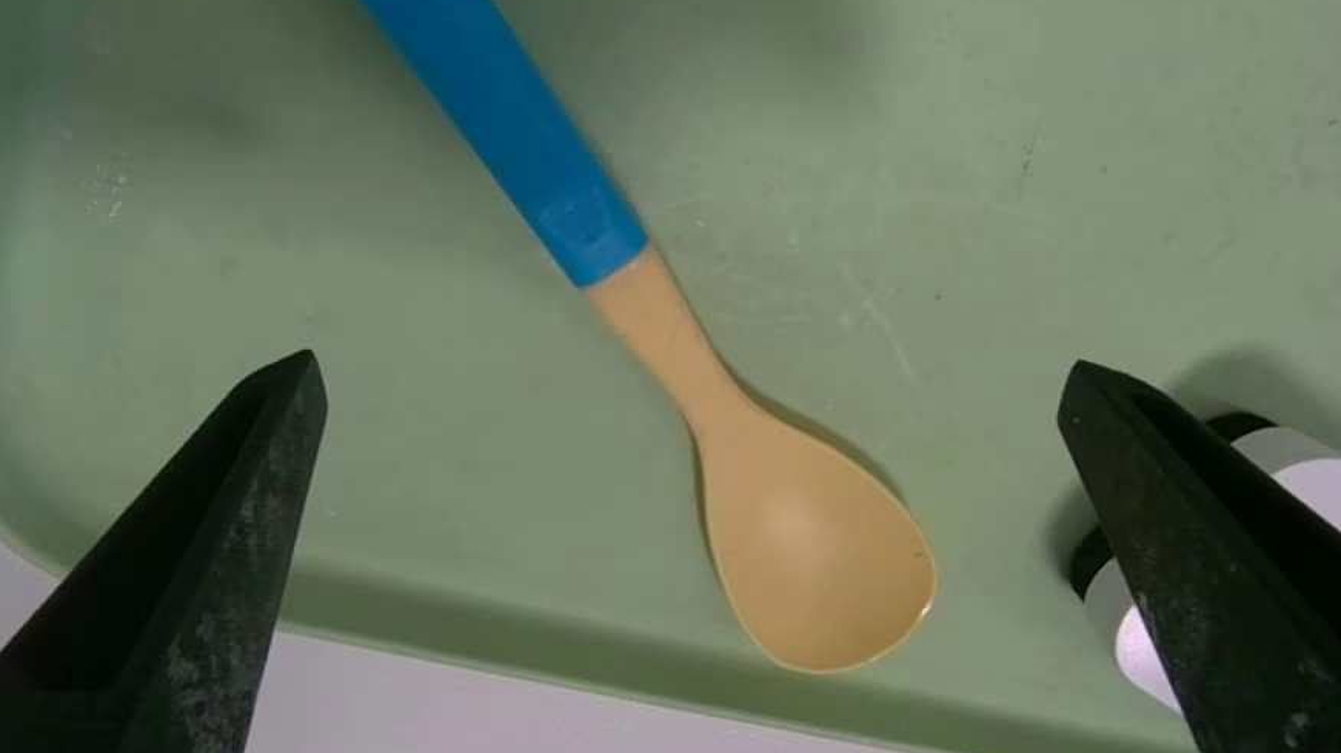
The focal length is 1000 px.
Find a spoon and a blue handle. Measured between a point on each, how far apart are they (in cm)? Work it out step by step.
Spoon: pixel (822, 555), depth ~ 20.6 cm
Blue handle: pixel (508, 123), depth ~ 14.5 cm
Offset in the image plane ~ 9.2 cm
Depth offset = 20.6 - 14.5 = 6.1 cm
Total distance = sqrt(offset in the image plane**2 + depth offset**2) = sqrt(9.2**2 + 6.1**2) = 11.0 cm
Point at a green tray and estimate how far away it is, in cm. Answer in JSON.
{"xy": [1144, 116], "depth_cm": 17.8}
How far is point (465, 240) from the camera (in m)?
0.17
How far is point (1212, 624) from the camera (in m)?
0.09
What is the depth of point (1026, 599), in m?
0.23
